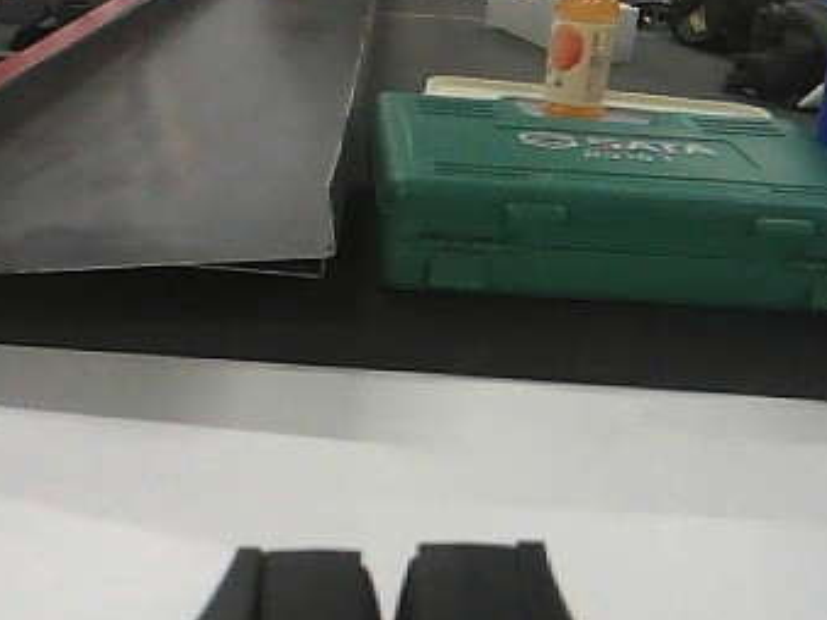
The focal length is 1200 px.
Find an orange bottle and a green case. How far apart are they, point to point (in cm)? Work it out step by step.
Orange bottle: at (591, 8), depth ≈ 116.9 cm
Green case: at (650, 206), depth ≈ 74.3 cm
Difference in the image plane ≈ 23.4 cm
Depth difference = 116.9 - 74.3 = 42.6 cm
Total distance = √(difference in the image plane² + depth difference²) = √(23.4² + 42.6²) = 48.6 cm
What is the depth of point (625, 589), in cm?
53.5
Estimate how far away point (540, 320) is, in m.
0.755
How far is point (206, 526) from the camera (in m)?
0.554
